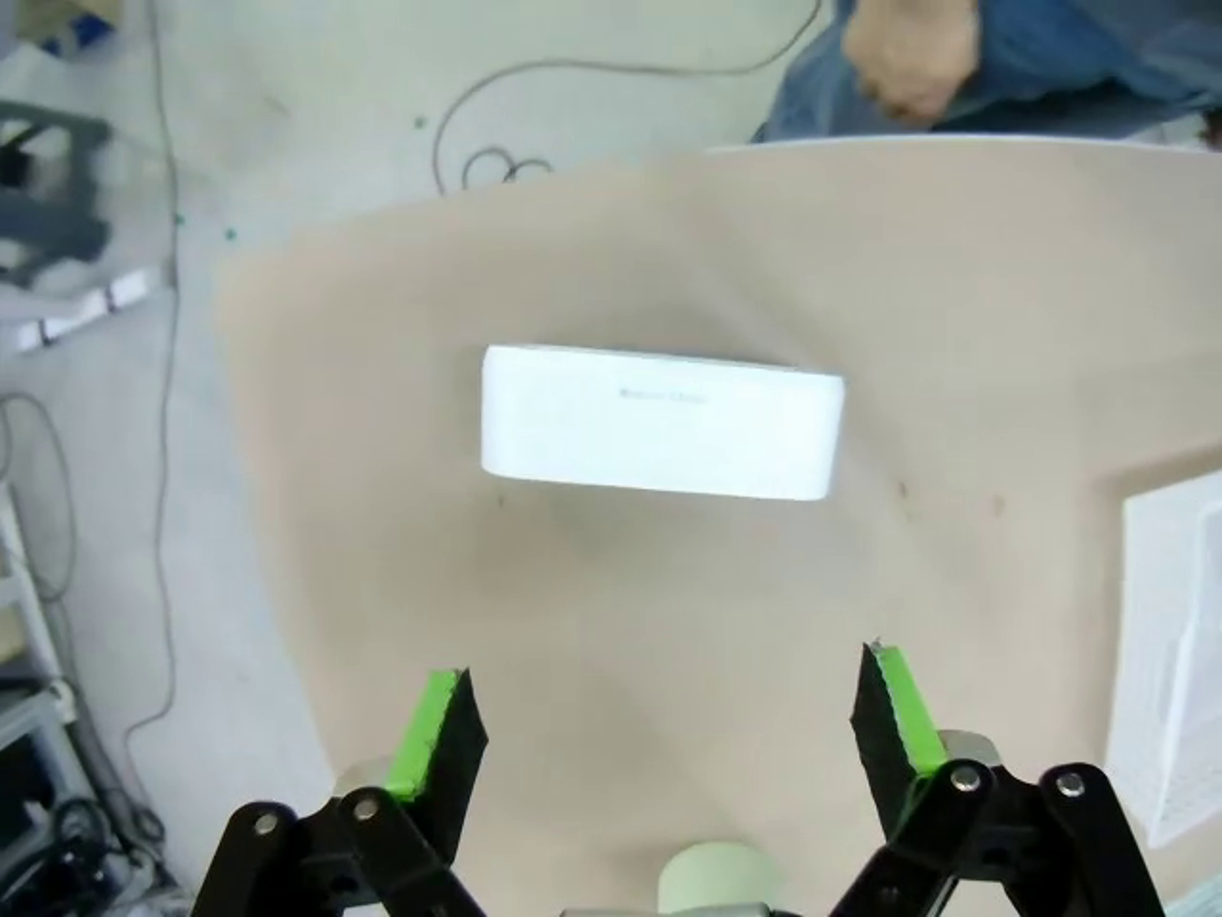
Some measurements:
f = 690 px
Estimate depth: the white box.
245 millimeters.
How long is the white box physically?
133 millimeters.
is the white box thinner than 100 millimeters across
Yes.
Along the viewing direction, how far away is the cup?
320 millimeters.
